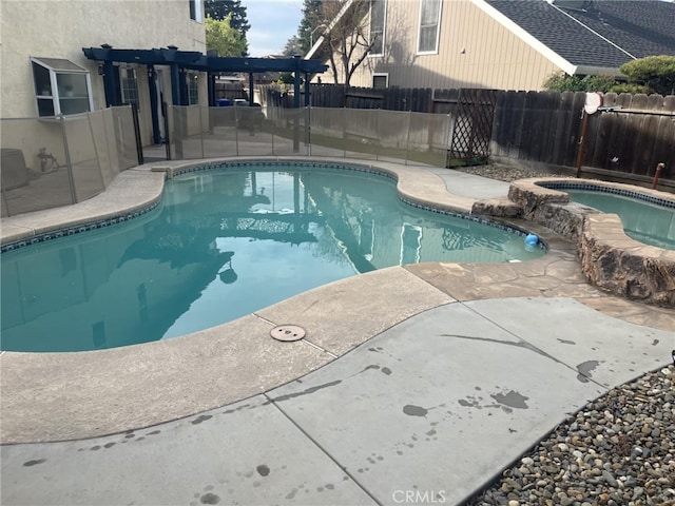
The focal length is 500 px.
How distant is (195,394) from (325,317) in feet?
4.73

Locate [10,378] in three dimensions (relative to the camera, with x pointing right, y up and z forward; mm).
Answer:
(-2174, -837, 3336)

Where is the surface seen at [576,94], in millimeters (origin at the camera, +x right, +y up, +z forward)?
(5608, 3726, 11797)

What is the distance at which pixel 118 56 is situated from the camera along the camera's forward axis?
40.1ft

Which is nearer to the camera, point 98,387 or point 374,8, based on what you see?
point 98,387

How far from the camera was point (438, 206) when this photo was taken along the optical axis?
31.0 ft

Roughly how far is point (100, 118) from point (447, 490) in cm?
952

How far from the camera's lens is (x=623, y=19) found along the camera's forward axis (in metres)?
19.2

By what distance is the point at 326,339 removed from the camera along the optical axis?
3922 millimetres

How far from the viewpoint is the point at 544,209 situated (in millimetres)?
8078

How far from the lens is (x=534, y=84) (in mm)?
15539

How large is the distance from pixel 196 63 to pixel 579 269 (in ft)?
37.4

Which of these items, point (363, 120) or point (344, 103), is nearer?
point (363, 120)

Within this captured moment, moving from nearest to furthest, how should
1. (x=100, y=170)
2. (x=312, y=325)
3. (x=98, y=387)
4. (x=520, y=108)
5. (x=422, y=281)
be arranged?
(x=98, y=387)
(x=312, y=325)
(x=422, y=281)
(x=100, y=170)
(x=520, y=108)

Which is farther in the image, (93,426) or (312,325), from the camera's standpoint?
(312,325)

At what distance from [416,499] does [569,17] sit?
1985cm

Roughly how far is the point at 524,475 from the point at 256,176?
11510 mm

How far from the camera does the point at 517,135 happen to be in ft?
43.4

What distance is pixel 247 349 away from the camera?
3.76 meters

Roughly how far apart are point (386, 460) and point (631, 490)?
1.20 m

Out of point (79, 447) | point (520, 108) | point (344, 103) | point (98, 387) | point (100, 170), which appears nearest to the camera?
point (79, 447)

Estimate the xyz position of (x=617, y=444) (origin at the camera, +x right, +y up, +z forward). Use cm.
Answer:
(155, -106, 279)

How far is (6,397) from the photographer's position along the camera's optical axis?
3.12m
